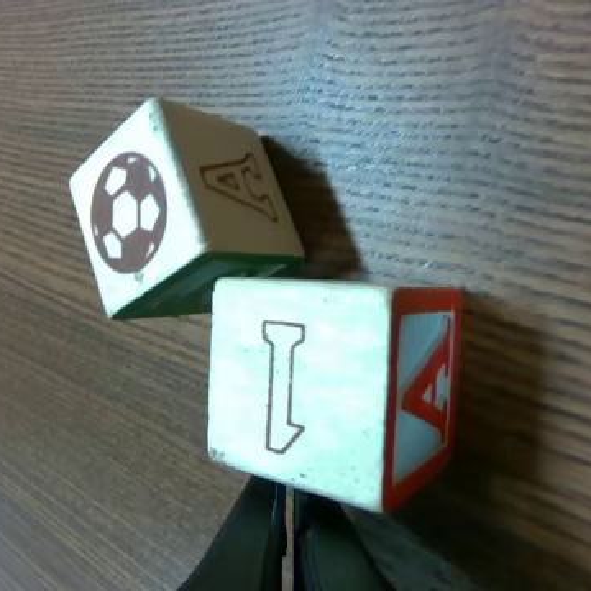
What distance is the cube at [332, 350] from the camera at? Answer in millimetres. 71
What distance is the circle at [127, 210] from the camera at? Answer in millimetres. 95
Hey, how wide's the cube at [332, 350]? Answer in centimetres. 2.9
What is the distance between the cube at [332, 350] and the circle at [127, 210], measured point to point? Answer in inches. 1.9
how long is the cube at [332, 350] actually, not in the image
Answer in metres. 0.040
